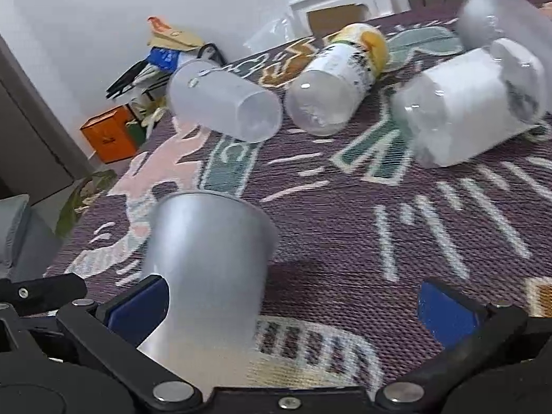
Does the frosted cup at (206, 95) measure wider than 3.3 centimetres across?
yes
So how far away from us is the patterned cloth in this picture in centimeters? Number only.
19.4
